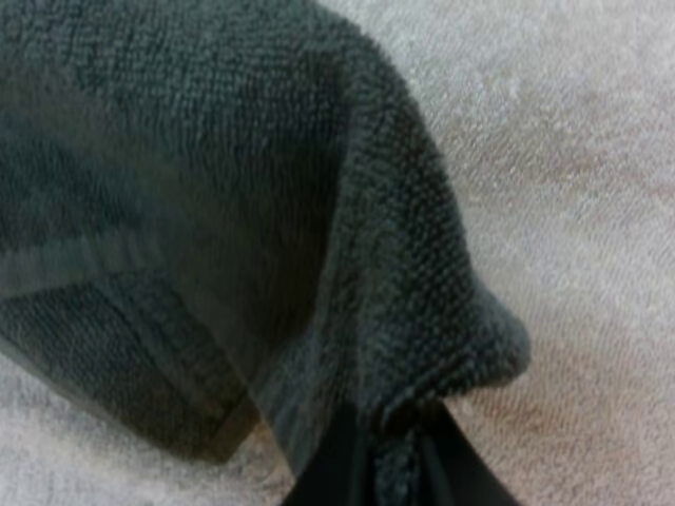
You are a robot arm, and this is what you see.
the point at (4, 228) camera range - 22 centimeters
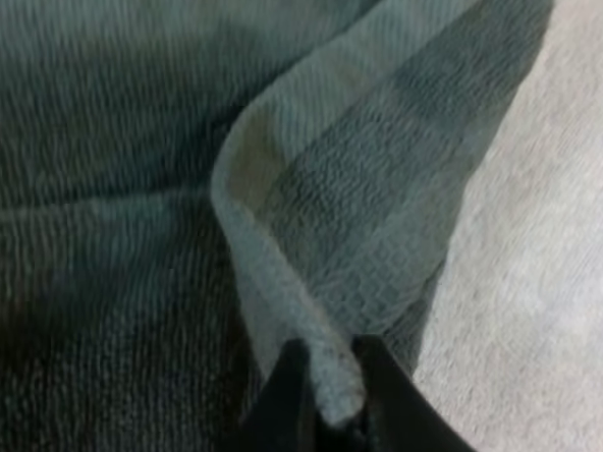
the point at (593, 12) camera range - 22 centimeters
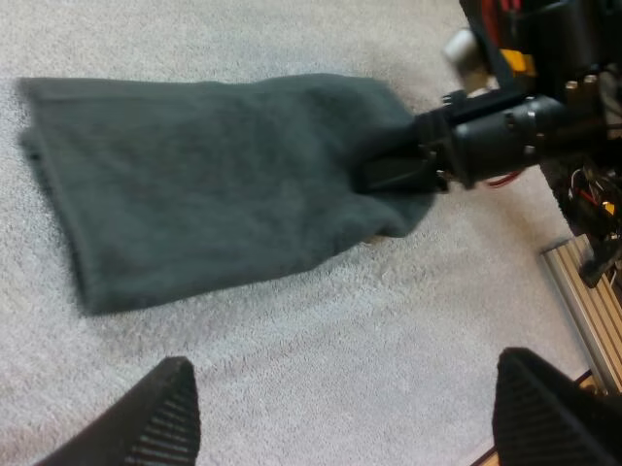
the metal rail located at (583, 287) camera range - 59 centimeters
